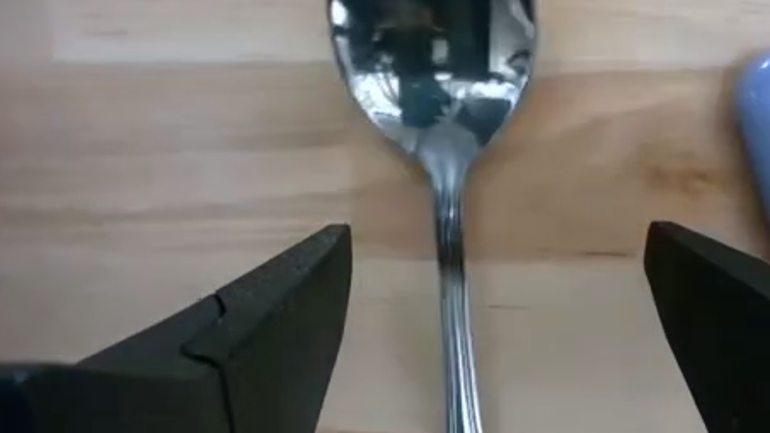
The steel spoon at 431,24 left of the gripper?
Yep
